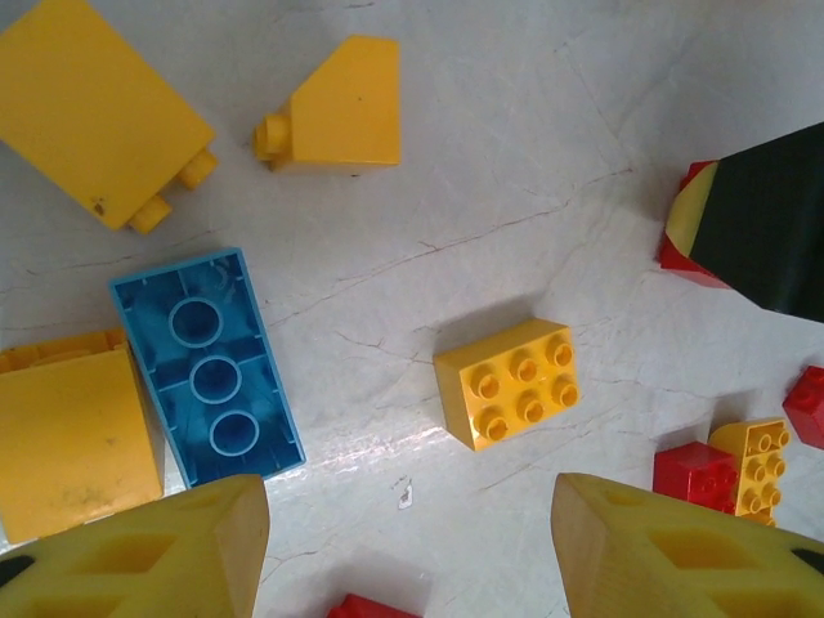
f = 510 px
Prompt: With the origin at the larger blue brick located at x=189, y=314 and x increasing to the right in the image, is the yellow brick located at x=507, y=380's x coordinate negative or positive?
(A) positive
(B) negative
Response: A

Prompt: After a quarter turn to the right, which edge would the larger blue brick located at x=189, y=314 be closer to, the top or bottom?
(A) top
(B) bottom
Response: A

